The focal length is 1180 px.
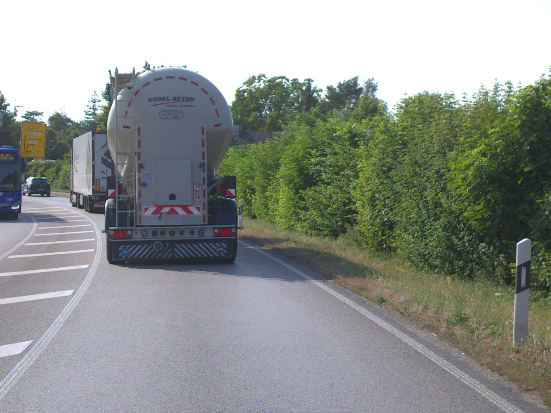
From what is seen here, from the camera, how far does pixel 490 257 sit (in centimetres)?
1907

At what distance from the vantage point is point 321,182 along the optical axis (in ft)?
116

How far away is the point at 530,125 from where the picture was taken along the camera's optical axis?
17.4 metres

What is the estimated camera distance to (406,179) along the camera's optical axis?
23.2 meters

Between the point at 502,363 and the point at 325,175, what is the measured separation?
24623mm

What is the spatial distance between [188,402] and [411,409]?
156 centimetres

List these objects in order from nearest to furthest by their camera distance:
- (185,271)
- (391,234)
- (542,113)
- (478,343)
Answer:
1. (478,343)
2. (542,113)
3. (185,271)
4. (391,234)

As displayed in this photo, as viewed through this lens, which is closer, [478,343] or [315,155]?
[478,343]

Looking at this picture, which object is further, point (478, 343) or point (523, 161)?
point (523, 161)

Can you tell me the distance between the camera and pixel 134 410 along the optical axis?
8087 millimetres

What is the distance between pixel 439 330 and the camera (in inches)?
482

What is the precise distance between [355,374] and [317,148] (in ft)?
84.8

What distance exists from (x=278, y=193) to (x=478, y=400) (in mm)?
33526

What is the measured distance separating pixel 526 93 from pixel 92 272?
7.96m

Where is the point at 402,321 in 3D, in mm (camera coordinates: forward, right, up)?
(13536, 1449, -1314)

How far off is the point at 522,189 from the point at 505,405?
9.68 metres

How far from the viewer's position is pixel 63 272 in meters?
20.5

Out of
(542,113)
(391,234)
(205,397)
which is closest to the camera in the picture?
(205,397)

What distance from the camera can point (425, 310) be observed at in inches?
546

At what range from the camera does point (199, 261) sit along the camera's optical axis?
921 inches

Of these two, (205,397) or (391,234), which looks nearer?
(205,397)

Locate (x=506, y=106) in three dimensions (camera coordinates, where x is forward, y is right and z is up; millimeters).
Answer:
(18302, 3559, 1543)

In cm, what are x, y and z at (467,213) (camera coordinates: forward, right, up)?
(1892, 306, -11)
